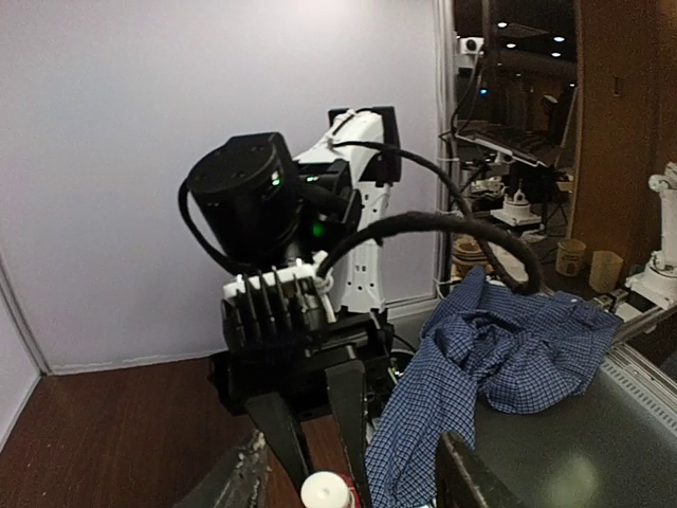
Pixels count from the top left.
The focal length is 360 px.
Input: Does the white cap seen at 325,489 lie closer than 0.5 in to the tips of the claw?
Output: No.
